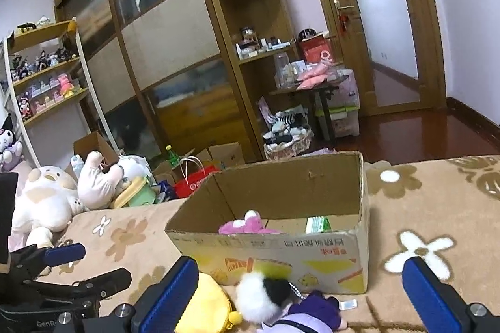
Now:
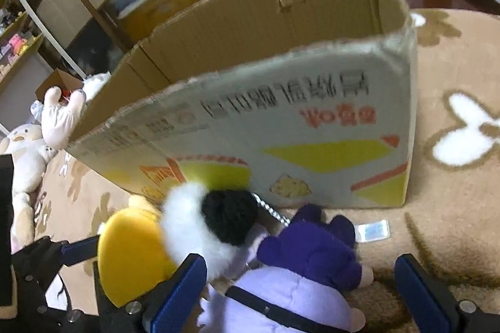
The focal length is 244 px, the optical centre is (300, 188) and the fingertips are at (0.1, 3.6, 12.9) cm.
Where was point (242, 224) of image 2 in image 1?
[282, 296]
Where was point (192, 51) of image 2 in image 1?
[248, 188]
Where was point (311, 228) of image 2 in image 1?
[318, 298]
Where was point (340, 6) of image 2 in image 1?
[342, 181]
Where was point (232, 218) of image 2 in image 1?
[278, 292]
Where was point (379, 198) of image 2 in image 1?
[352, 288]
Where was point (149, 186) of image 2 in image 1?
[220, 270]
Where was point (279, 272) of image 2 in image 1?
[302, 314]
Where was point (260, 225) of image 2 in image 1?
[290, 299]
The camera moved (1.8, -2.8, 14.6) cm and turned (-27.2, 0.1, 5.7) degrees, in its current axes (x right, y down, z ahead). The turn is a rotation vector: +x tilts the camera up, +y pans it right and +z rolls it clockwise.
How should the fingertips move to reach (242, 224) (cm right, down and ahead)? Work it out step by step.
In image 1: (282, 296)
Lens distortion: too large to triangulate
Estimated depth ≈ 13.3 cm
Right of the camera = (x - centre x) * depth / focal length = (242 - 300) * 13.3 / 244 = -3.2 cm
Down from the camera = (y - centre y) * depth / focal length = (224 - 188) * 13.3 / 244 = 2.0 cm
Offset = (right, down, depth) - fingertips = (-3.2, 2.0, 13.3) - (0.1, 3.6, 12.9) = (-3.3, -1.6, 0.4) cm
Between the fingers? maybe
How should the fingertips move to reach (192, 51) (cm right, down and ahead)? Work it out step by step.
In image 1: (248, 188)
Lens distortion: too large to triangulate
Estimated depth ≈ 19.7 cm
Right of the camera ≈ -10.8 cm
Down from the camera ≈ -13.7 cm
Offset = (right, down, depth) - fingertips = (-10.8, -13.7, 19.7) - (0.1, 3.6, 12.9) = (-10.9, -17.3, 6.8) cm
Between the fingers? no
